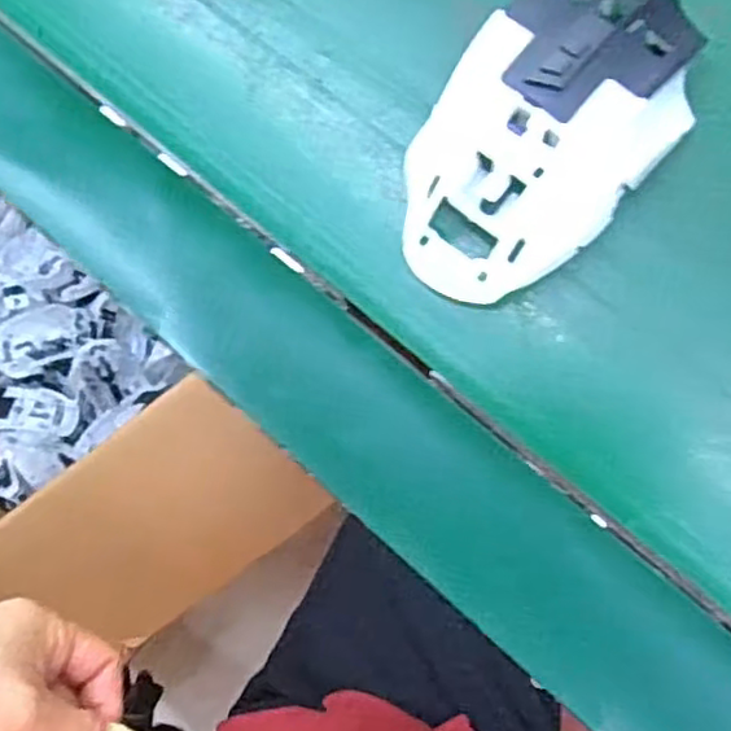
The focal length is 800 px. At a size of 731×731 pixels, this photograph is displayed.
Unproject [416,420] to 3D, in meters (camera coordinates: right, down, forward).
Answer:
(0.017, 0.018, 0.265)

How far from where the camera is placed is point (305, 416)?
0.271m

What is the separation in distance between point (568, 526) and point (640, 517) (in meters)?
0.023

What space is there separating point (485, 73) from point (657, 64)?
2.06 inches

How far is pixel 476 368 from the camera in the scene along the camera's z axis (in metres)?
0.264

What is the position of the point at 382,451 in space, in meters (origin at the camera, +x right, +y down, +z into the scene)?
(0.006, 0.029, 0.266)

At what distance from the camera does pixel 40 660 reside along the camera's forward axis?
31.0 centimetres

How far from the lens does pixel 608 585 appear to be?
9.78 inches

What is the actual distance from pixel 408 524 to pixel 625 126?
0.143 metres

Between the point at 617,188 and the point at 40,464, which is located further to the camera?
the point at 40,464

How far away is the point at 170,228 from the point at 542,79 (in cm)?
14.1

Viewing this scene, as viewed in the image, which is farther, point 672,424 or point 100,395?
point 100,395

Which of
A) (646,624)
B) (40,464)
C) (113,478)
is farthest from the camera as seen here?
(40,464)

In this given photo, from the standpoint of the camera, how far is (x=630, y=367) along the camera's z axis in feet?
0.835

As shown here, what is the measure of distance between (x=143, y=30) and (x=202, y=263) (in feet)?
0.328

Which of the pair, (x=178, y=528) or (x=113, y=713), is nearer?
(x=113, y=713)

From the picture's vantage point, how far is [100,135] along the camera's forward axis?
0.309m

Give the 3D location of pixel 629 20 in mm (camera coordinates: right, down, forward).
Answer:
(80, -105, 238)

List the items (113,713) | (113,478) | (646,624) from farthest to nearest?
(113,478)
(113,713)
(646,624)

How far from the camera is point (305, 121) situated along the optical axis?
0.287 meters

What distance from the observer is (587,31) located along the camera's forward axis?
0.234 metres

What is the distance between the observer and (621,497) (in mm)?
251

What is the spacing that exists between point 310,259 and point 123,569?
0.473 meters
